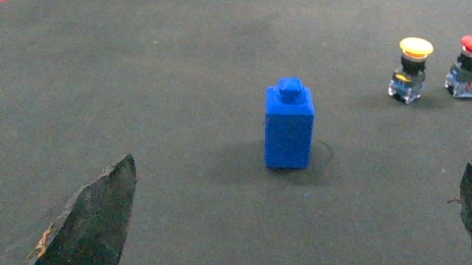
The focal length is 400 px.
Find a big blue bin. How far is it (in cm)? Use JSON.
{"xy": [289, 110], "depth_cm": 37.7}
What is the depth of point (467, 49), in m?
0.504
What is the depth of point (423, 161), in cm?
42.5
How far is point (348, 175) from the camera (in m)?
0.403
